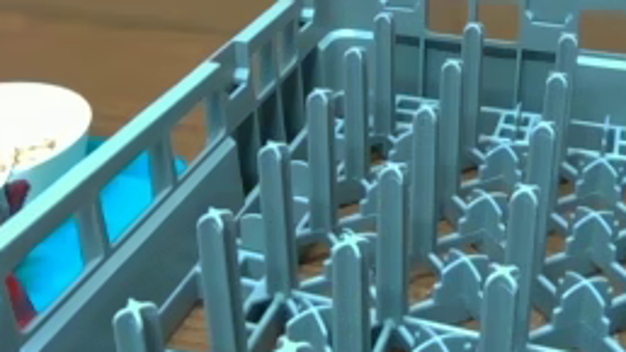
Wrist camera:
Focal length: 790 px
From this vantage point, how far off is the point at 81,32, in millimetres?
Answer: About 719 mm.
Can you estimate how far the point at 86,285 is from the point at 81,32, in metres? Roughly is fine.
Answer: Roughly 0.46 m.
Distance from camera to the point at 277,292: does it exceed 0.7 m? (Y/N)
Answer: N
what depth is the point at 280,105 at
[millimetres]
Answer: 459 mm, roughly.
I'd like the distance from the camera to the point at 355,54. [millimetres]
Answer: I'd estimate 444 mm.
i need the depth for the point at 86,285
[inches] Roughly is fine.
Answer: The depth is 12 in.
